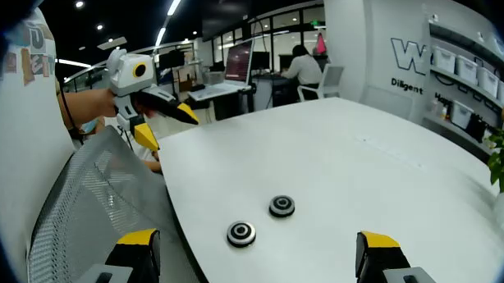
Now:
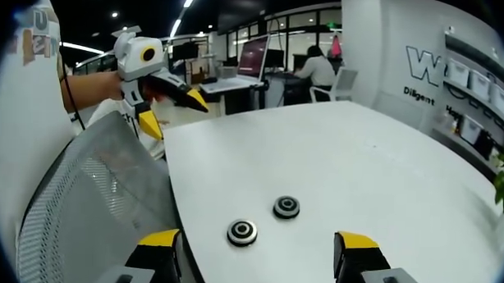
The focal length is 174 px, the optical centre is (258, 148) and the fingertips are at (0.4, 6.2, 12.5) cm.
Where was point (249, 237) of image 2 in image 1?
[248, 238]
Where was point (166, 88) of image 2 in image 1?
[157, 103]
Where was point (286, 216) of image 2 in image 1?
[282, 214]
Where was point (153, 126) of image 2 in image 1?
[149, 137]
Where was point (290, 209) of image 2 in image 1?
[285, 208]
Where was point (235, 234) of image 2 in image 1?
[235, 235]
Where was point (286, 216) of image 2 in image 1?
[281, 215]
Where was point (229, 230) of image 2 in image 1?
[228, 233]
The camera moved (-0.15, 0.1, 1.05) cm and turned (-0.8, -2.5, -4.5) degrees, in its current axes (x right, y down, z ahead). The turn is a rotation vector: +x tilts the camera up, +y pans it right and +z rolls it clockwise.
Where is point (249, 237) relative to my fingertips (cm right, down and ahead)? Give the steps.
In image 1: (248, 238)
Lens distortion: small
Corrected for the turn = (248, 238) rotated by (0.8, 2.5, 4.5) degrees = (249, 234)
Parallax in y = 234 - 237 = -3 px, too small to triangulate
Depth ≈ 21.5 cm
Right of the camera ≈ -1.2 cm
Down from the camera ≈ 12.3 cm
Offset = (right, down, depth) - fingertips = (-1.2, 12.3, 21.5) - (0.4, 6.2, 12.5) = (-1.6, 6.1, 9.0) cm
If I closed now, would that point be between the fingertips? no
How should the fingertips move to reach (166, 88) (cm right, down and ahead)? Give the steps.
In image 1: (157, 103)
Lens distortion: too large to triangulate
Depth ≈ 25.3 cm
Right of the camera ≈ -15.7 cm
Down from the camera ≈ -10.2 cm
Offset = (right, down, depth) - fingertips = (-15.7, -10.2, 25.3) - (0.4, 6.2, 12.5) = (-16.1, -16.4, 12.8) cm
If I closed now, would that point be between the fingertips? no
